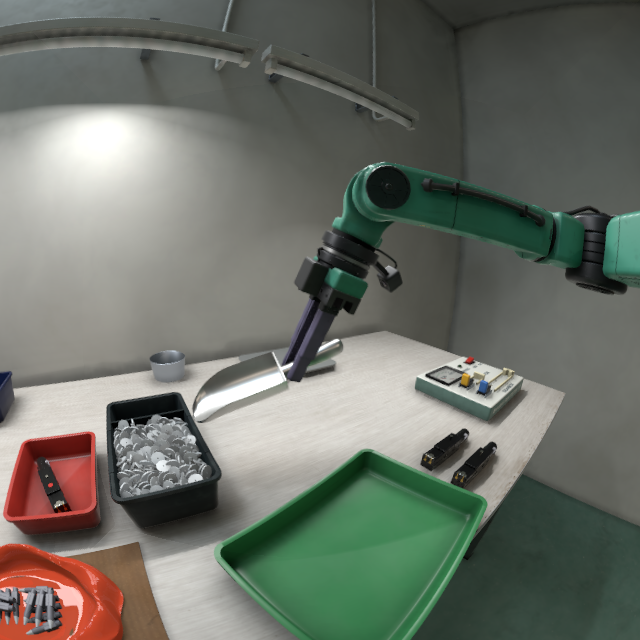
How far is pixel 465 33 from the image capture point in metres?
1.096

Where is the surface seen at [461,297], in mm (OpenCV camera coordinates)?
(774, -123, 1532)

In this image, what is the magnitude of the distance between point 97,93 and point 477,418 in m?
1.171

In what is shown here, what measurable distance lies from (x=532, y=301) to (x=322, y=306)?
133.4 centimetres

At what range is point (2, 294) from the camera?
0.437m

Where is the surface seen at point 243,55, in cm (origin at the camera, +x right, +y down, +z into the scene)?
(-17.8, -61.5, 49.9)

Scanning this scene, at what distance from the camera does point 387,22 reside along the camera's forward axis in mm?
877

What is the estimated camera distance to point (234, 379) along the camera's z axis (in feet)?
1.298

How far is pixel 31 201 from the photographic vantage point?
44.0 centimetres

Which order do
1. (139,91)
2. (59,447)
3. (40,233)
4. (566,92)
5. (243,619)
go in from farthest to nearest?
1. (566,92)
2. (139,91)
3. (40,233)
4. (59,447)
5. (243,619)

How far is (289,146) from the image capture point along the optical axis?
2.664 ft

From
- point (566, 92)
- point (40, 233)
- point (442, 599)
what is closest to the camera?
point (40, 233)

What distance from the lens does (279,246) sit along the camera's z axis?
0.879 meters

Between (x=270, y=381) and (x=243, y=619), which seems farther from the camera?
(x=270, y=381)

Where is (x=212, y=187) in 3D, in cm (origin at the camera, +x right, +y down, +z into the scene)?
(-28.5, -35.1, 71.6)

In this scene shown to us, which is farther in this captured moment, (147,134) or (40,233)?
(147,134)

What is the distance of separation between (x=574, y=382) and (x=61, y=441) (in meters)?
1.742

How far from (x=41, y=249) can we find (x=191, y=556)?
28.09 inches

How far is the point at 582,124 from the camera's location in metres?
0.803

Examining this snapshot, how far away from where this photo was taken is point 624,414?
2.669 feet

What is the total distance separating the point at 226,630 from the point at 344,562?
14.5 cm

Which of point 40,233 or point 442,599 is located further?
point 442,599

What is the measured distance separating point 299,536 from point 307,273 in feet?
0.990
